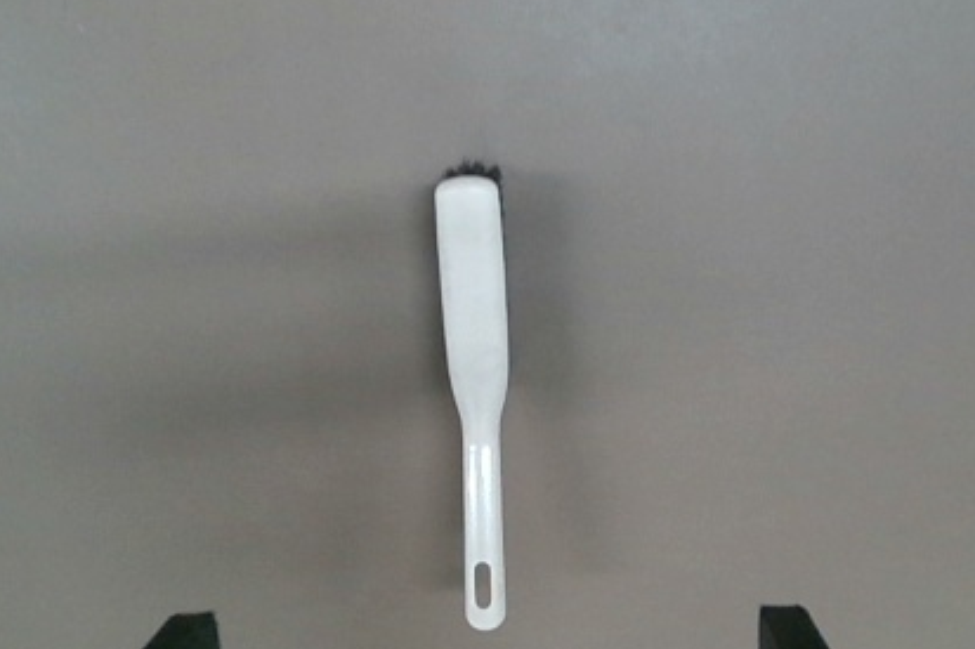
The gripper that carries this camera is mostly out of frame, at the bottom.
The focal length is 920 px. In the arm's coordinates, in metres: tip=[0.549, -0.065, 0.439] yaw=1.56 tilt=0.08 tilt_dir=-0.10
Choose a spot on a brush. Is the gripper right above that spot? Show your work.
Brush: pixel (470, 336)
Spot straight below the gripper: (532, 253)
Gap right in the picture ≈ -0.039 m
Gap up in the picture ≈ -0.046 m
Picture right, in the arm's axes = (cos(yaw), sin(yaw)) = (cos(1.56), sin(1.56)) = (0.011, 1.000)
Picture up, in the arm's axes = (-sin(yaw), cos(yaw)) = (-1.000, 0.011)
Move = gap right × picture right + gap up × picture up = -0.039 × (0.011, 1.000) + (-0.046) × (-1.000, 0.011) = (0.046, -0.040) m
Goal = tip + move = (0.549, -0.065) + (0.046, -0.040) = (0.595, -0.105) m
Length of the move = √(0.046² + (-0.040)²) = 0.061 m
Lined up (within 0.02 m)? 0.061 ≥ 0.02, so no
